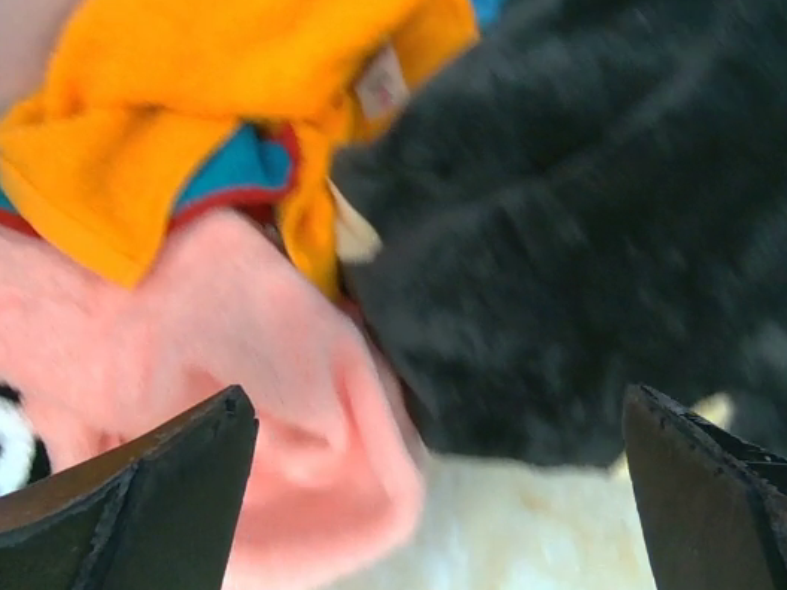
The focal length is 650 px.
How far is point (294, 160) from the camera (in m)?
0.282
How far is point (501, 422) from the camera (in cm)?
26.1
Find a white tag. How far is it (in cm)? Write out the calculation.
Location: (380, 85)
Opposite edges: (355, 91), (403, 75)
Apparent size = sqrt((403 - 355)^2 + (91 - 75)^2) = 51 px
Actual size: about 2.5 cm
Depth = focal length * actual size / apparent size = 650 * 2.5 / 51 = 31.9 cm
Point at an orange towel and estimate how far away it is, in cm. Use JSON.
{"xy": [204, 45], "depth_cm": 26.7}
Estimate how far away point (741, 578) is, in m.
0.092
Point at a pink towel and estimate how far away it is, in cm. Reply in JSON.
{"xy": [15, 364], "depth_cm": 24.2}
